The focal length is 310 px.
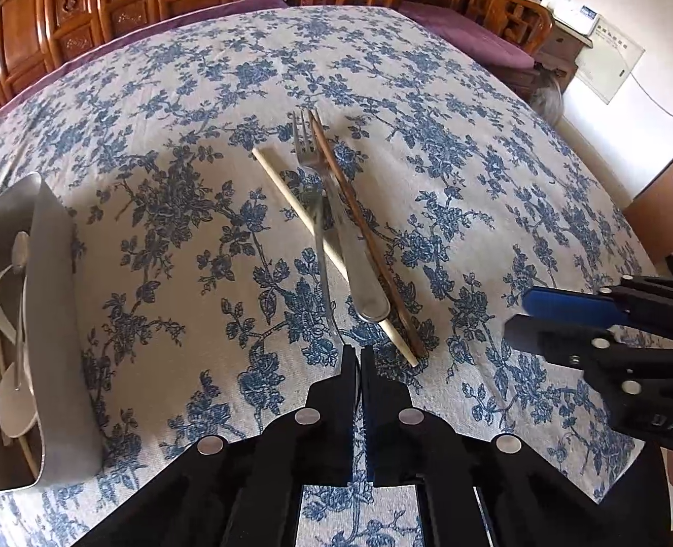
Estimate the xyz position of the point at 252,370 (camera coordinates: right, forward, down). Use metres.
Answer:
(-0.045, 0.156, 0.051)

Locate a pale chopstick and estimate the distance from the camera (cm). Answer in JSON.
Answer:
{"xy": [282, 185], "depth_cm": 21.0}

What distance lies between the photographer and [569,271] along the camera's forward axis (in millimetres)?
210

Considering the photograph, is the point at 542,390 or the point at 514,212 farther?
the point at 514,212

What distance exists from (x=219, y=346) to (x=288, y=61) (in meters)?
0.324

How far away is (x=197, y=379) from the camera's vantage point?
0.150 metres

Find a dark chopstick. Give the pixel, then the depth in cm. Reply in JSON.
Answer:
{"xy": [358, 216], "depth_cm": 20.3}

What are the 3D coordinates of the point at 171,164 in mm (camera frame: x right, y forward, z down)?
(-134, 216, -88)

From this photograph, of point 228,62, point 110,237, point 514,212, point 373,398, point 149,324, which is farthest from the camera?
point 228,62

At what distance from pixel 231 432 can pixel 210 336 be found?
54 millimetres

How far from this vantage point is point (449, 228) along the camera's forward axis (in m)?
0.213

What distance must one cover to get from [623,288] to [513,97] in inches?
14.43

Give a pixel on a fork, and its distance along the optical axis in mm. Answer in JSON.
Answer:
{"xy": [348, 241], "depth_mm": 190}

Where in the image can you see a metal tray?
(54, 237)

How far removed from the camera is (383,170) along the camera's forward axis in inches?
9.12

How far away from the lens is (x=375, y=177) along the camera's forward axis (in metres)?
0.227

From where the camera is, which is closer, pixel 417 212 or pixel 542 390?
pixel 542 390

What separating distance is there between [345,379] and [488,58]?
3.356 ft

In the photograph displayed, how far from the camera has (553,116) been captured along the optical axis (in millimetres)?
1215

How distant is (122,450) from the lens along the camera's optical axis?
4.85 inches

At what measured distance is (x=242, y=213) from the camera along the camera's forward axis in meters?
0.199

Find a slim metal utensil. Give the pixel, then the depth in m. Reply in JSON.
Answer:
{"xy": [325, 277], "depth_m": 0.185}
